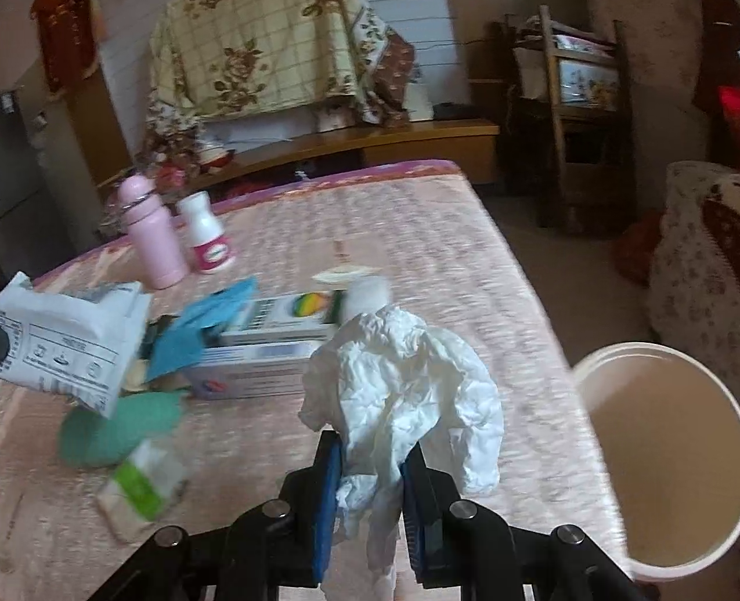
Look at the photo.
Question: Find the depth of the point at [420, 103].
Options: 1.4 m | 6.3 m | 3.0 m | 0.7 m
Answer: 1.4 m

Question: Is it the point at [445, 524] or the point at [502, 148] that's closer to the camera?
Options: the point at [445, 524] | the point at [502, 148]
Answer: the point at [445, 524]

Question: Say the depth of the point at [176, 104].
Options: 2.1 m | 1.3 m
Answer: 1.3 m

Question: What's the distance to the point at [127, 82] from the camera position?
Options: 1.3 m | 2.1 m
Answer: 1.3 m

Question: What is the distance between the camera and the point at [139, 446], in m? Round it.
Answer: 0.2 m.

Question: Distance of the point at [320, 67] from the lens?
Options: 0.8 m | 1.3 m | 2.1 m
Answer: 1.3 m

